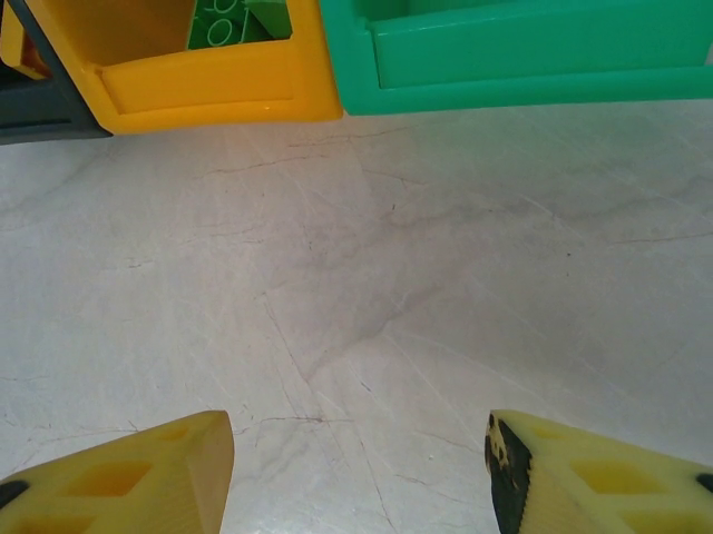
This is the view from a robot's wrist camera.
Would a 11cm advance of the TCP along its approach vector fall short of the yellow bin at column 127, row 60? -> Yes
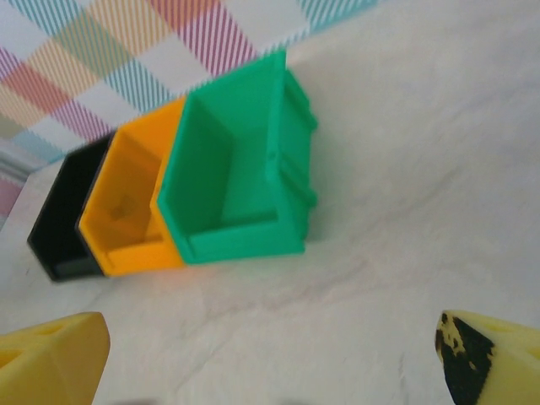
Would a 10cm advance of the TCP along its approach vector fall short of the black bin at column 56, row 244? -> Yes
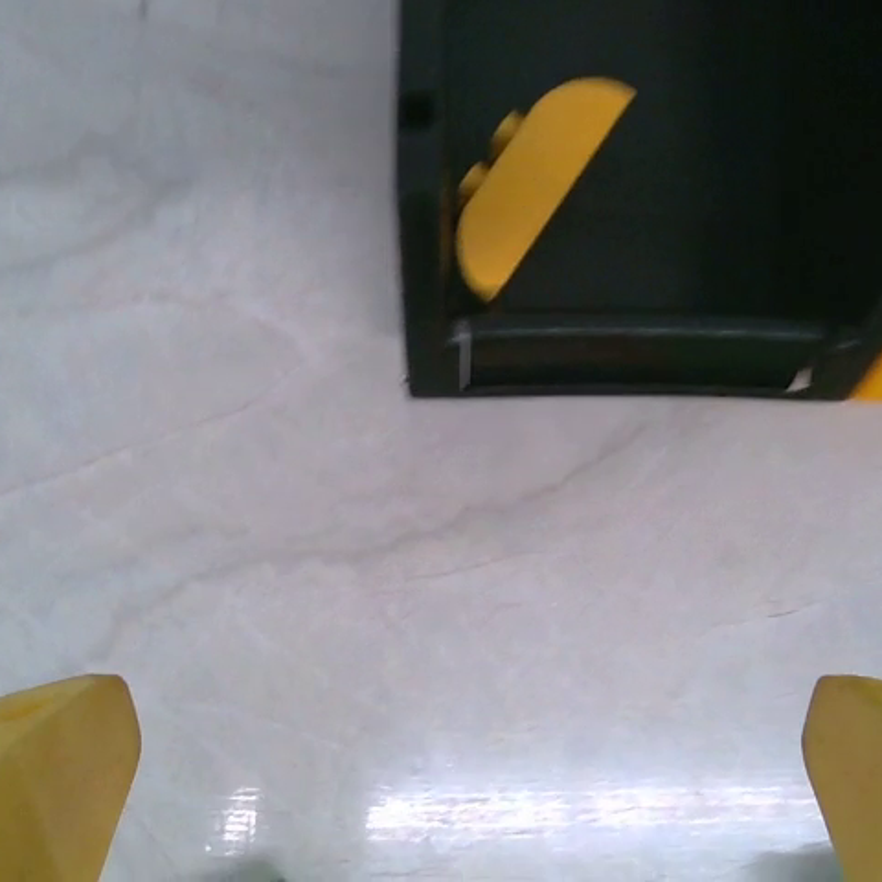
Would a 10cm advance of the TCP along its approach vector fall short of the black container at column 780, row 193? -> Yes
